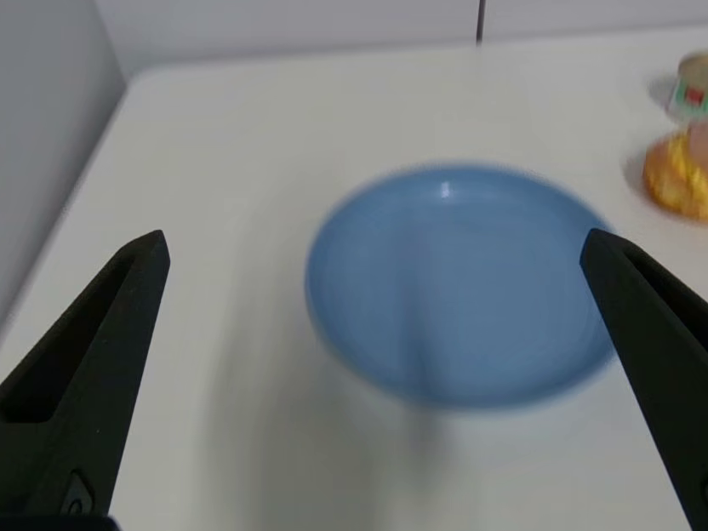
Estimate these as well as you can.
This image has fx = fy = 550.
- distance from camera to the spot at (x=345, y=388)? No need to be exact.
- It's roughly 32 centimeters from the lens.
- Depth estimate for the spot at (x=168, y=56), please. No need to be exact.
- The spot at (x=168, y=56) sits about 61 centimeters away.
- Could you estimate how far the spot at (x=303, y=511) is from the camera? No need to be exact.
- Maybe 27 centimeters.
